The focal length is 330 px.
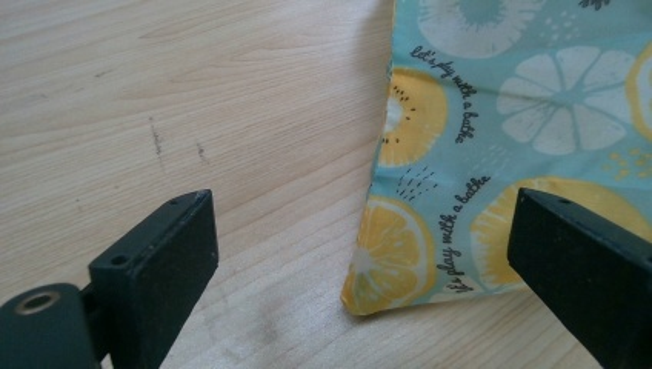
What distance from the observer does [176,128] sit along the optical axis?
0.623 ft

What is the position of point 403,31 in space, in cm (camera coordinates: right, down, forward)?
(3.5, -6.9, 15.0)

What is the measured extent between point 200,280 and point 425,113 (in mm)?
105

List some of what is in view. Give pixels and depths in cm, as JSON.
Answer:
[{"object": "cloth", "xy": [508, 139], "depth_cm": 12.0}]

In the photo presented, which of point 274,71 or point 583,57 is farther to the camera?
point 274,71

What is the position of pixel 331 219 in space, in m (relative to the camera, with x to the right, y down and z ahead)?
(0.002, 0.016, 0.158)

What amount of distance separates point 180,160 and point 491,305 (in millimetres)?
164

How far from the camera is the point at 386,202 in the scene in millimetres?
130

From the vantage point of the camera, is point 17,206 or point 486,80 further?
point 17,206

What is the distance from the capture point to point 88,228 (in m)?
0.159

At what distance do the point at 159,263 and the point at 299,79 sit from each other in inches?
6.43

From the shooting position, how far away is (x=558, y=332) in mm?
130

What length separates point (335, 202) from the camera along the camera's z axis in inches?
6.41

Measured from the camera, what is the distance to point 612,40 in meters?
0.112

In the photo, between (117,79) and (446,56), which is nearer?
(446,56)

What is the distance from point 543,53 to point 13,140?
267 millimetres

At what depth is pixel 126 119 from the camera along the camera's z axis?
194 millimetres

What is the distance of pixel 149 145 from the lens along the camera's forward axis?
0.603 ft
